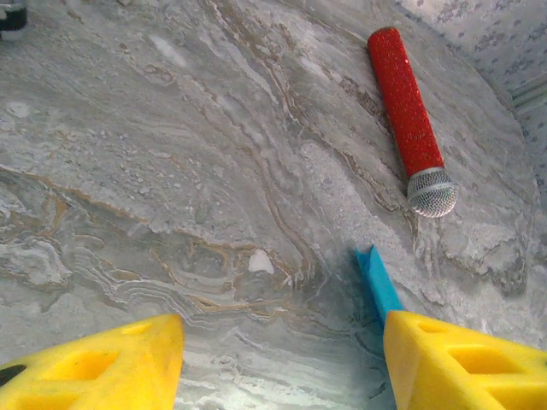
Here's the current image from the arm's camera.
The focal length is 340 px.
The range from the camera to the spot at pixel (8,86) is 19.4 cm.
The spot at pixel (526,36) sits 58.5 cm from the camera.
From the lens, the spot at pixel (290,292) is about 25.8 cm away.
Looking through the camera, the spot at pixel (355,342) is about 27.8 cm away.
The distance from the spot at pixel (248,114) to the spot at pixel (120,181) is 12.2 cm.
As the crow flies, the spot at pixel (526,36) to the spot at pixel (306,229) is 60.3 cm.
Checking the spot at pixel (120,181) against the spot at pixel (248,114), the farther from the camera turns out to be the spot at pixel (248,114).
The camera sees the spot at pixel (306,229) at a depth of 28.5 cm.
